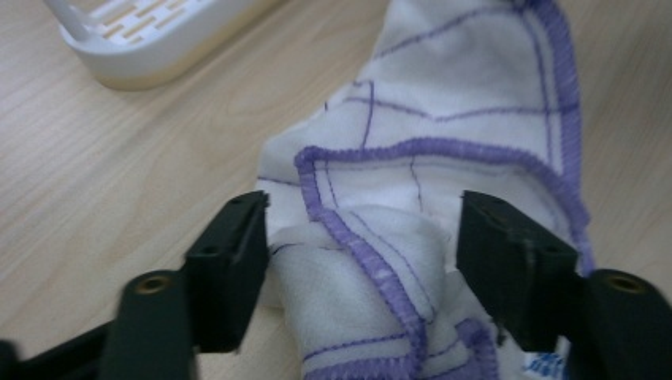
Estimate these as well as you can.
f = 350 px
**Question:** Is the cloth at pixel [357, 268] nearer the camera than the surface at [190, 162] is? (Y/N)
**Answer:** Y

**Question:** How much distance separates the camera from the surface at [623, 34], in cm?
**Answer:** 20.4 centimeters

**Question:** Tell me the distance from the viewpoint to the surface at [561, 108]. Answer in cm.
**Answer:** 15.8 centimeters

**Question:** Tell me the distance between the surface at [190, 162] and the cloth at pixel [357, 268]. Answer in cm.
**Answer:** 11.1 centimeters

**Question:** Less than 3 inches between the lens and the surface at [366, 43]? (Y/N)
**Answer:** N

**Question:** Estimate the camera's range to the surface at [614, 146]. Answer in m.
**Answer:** 0.165 meters

